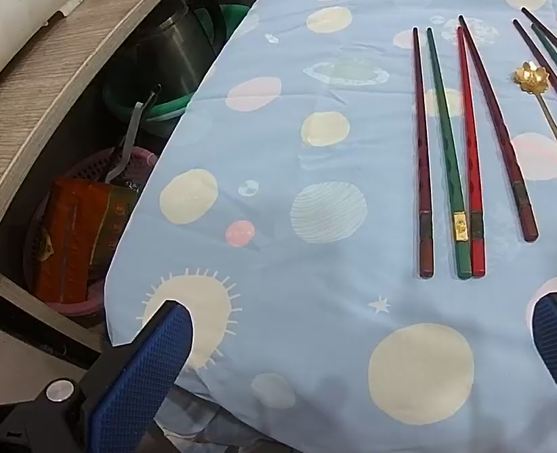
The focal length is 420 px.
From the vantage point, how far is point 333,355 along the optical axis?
0.208 metres

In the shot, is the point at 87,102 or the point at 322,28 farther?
the point at 87,102

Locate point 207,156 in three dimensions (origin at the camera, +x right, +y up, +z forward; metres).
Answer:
(-0.055, 0.052, 0.313)

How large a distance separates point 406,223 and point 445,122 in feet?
0.279

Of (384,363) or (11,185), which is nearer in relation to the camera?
(384,363)

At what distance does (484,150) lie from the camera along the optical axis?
0.245m

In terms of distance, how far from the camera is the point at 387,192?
0.821 feet

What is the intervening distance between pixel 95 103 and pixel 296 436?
0.700 meters

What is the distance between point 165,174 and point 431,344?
0.228 metres

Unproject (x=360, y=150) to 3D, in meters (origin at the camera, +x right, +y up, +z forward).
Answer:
(0.055, 0.051, 0.273)

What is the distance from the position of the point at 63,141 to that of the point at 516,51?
2.329ft

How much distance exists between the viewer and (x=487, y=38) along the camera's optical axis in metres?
0.301

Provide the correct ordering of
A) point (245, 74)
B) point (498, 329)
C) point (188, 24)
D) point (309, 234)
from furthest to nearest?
point (188, 24), point (245, 74), point (309, 234), point (498, 329)

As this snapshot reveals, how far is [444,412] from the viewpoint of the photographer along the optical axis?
17.5cm

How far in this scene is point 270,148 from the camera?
0.298 m

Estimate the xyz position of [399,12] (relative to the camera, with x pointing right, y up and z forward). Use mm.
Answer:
(112, 206, 352)

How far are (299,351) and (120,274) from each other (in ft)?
0.461

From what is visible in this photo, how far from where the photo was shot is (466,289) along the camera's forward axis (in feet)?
0.665

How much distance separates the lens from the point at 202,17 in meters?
0.727

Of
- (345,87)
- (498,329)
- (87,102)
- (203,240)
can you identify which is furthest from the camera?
(87,102)

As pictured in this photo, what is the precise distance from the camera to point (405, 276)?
0.716 feet

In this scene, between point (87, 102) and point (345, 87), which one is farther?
point (87, 102)

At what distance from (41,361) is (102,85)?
52.8cm
